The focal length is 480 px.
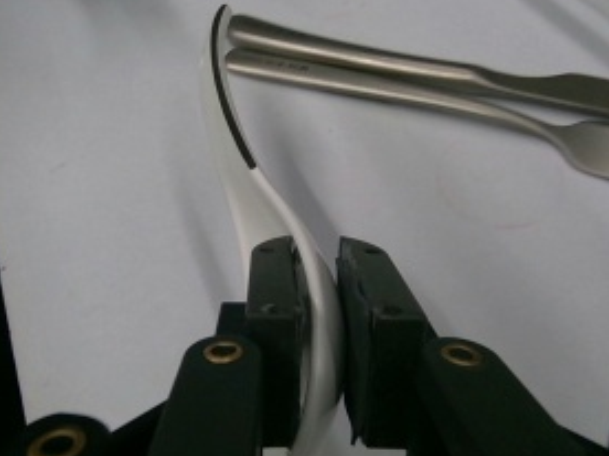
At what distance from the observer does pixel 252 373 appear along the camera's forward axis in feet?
0.206

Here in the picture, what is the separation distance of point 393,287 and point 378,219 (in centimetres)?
8.0

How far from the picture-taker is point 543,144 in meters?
0.169

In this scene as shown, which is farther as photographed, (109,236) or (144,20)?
(144,20)

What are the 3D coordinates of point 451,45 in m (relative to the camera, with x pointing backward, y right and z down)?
(-0.197, 0.058, -0.073)

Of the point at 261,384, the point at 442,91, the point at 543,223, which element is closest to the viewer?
the point at 261,384

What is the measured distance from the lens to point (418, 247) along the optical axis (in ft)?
0.506

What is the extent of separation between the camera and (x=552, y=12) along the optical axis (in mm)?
201

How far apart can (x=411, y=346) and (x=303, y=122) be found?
0.127 meters

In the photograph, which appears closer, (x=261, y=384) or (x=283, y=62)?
(x=261, y=384)

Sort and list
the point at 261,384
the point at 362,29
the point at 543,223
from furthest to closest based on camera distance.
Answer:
the point at 362,29, the point at 543,223, the point at 261,384

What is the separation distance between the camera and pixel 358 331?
8.1 cm

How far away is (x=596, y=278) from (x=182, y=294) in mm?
124

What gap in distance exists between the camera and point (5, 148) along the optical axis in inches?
7.62

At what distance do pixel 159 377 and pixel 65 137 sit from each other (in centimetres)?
11.4

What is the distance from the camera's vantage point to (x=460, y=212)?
0.159m

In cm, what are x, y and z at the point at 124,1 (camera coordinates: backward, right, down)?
(-23.6, -9.0, -11.4)

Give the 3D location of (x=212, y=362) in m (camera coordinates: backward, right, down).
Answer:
(-0.065, -0.013, 0.019)

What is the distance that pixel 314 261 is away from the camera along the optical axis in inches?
3.86

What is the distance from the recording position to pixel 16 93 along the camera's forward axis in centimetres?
21.0

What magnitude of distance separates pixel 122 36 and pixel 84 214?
0.326 ft

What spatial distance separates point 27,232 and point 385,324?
0.500ft

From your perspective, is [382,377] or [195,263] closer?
[382,377]
